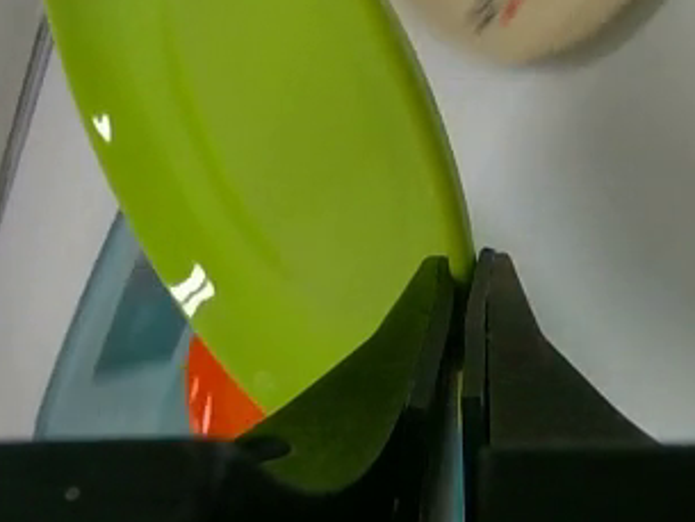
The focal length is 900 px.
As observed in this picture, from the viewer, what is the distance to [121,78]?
0.759 feet

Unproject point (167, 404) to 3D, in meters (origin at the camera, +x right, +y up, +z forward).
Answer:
(-0.113, -0.091, 0.622)

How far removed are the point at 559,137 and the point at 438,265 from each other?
0.752 ft

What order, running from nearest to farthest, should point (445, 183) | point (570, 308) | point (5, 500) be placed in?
point (5, 500), point (445, 183), point (570, 308)

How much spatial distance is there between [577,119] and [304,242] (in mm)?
171

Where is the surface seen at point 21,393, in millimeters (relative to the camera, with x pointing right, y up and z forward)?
(-271, -109, 835)

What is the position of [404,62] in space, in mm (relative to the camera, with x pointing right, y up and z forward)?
(8, 28, 128)

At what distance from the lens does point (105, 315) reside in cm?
50.9

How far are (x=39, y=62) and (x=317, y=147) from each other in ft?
1.756

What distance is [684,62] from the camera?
298 millimetres

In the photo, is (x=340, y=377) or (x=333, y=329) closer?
(x=340, y=377)

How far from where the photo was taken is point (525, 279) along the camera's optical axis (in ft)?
1.249

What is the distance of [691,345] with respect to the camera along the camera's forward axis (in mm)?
328

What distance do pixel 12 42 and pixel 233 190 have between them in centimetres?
51.7

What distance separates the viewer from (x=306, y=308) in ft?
0.711

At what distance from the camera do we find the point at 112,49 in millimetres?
227

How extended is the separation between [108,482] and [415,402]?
0.178 feet

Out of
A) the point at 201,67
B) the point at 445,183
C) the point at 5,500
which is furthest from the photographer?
the point at 201,67

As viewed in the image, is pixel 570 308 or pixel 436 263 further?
pixel 570 308

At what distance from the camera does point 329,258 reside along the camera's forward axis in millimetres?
202

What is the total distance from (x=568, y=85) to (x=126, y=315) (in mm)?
285

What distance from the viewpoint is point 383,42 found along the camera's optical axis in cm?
12.8

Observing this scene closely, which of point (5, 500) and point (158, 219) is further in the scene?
point (158, 219)
